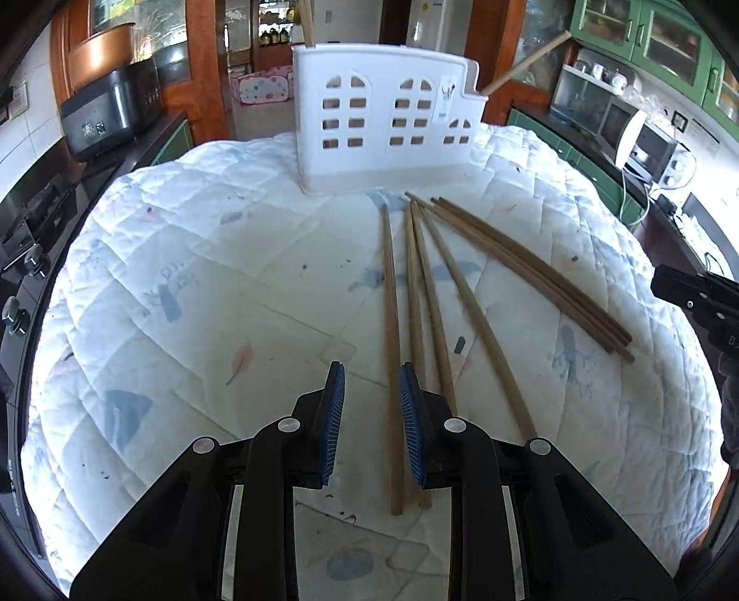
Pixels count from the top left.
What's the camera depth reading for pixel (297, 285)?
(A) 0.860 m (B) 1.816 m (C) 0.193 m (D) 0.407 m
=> C
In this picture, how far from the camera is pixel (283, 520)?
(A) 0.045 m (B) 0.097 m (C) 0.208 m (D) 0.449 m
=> A
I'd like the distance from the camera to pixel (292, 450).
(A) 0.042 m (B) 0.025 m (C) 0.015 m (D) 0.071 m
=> D
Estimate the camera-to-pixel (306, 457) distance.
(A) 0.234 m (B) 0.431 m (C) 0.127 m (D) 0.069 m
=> D
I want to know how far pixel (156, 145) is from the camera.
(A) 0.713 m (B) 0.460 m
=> B
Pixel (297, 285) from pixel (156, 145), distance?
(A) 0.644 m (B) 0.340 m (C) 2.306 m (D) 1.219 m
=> A
